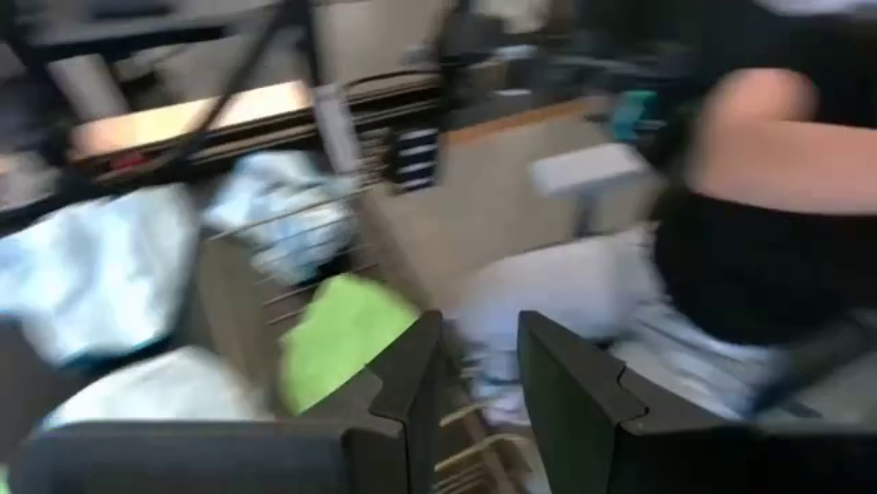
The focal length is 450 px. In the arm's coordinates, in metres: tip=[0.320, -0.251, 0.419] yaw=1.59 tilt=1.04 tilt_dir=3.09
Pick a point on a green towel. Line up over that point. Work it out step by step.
Green towel: pixel (358, 317)
Where the gripper would land: below the picture
Gap right in the picture ≈ -0.061 m
Gap up in the picture ≈ 0.192 m
Picture right, in the arm's axes = (cos(yaw), sin(yaw)) = (cos(1.59), sin(1.59)) = (-0.019, 1.000)
Picture up, in the arm's axes = (-sin(yaw), cos(yaw)) = (-1.000, -0.019)
Move = gap right × picture right + gap up × picture up = -0.061 × (-0.019, 1.000) + 0.192 × (-1.000, -0.019) = (-0.191, -0.065) m
Goal = tip + move = (0.320, -0.251) + (-0.191, -0.065) = (0.129, -0.316) m
Length of the move = √((-0.191)² + (-0.065)²) = 0.202 m
Lined up to begin with (within 0.02 m)? 0.202 ≥ 0.02, so no
